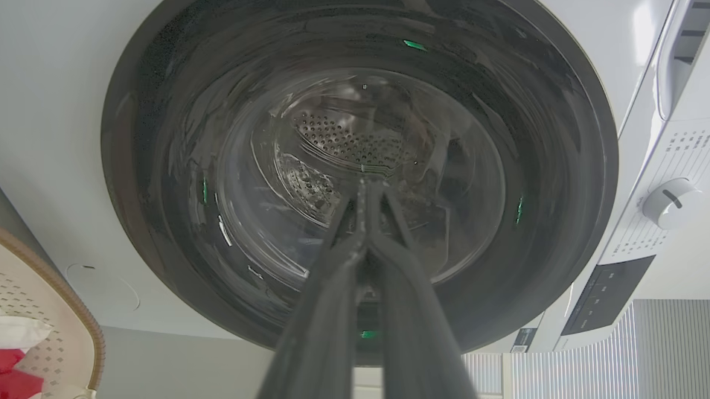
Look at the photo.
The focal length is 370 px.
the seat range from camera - Seat not found.
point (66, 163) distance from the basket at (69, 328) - 209 mm.
